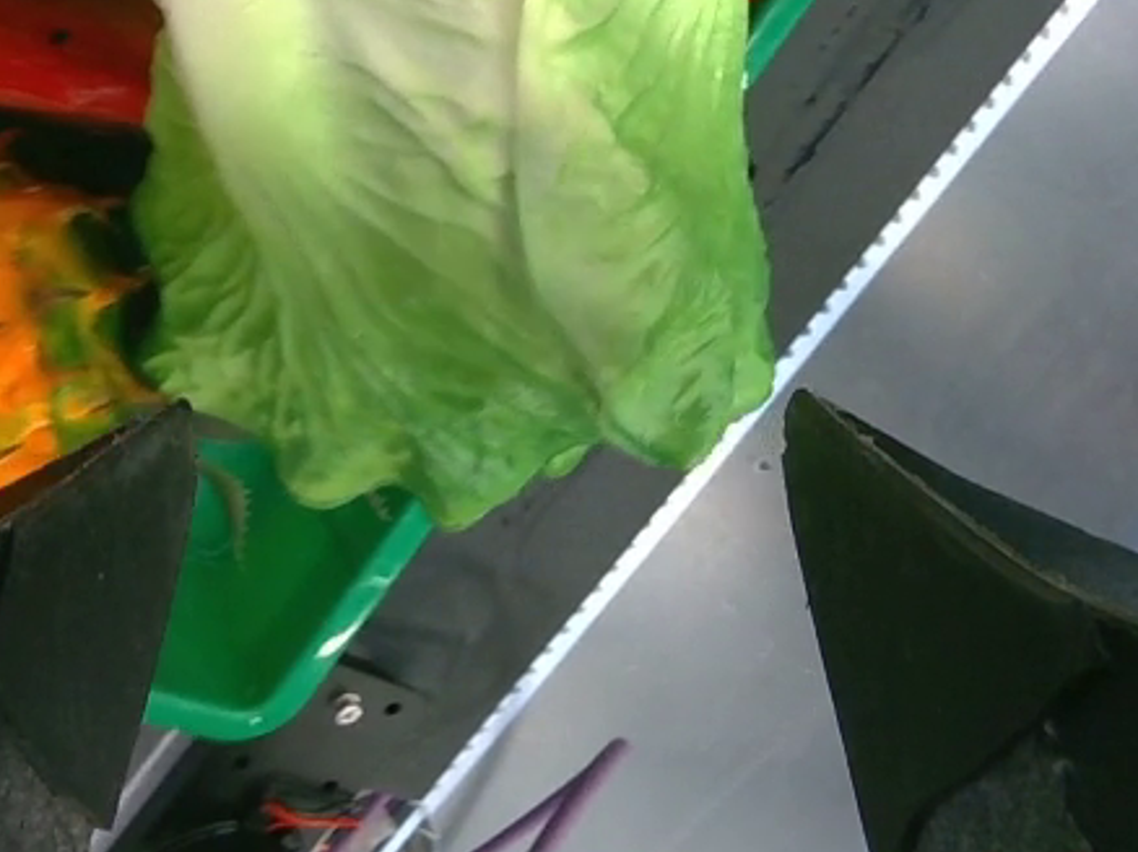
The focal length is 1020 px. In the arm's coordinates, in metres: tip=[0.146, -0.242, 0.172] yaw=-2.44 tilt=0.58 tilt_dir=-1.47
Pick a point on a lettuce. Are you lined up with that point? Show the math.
Lettuce: pixel (445, 211)
Going straight down, the gripper lands at: (430, 341)
Error right in the picture: about 0.001 m
Error up in the picture: about 0.026 m
Picture right, in the arm's axes = (cos(yaw), sin(yaw)) = (cos(-2.44), sin(-2.44)) = (-0.764, -0.645)
Picture up, in the arm's axes = (-sin(yaw), cos(yaw)) = (0.645, -0.764)
Move = error right * picture right + error up * picture up = 0.001 * (-0.764, -0.645) + 0.026 * (0.645, -0.764) = (0.016, -0.021) m
New position = tip + move = (0.146, -0.242) + (0.016, -0.021) = (0.162, -0.263) m
Distance to move = sqrt(0.016^2 + (-0.021)^2) = 0.026 m
Lined up (within 0.02 m)? 0.026 >= 0.02, so no
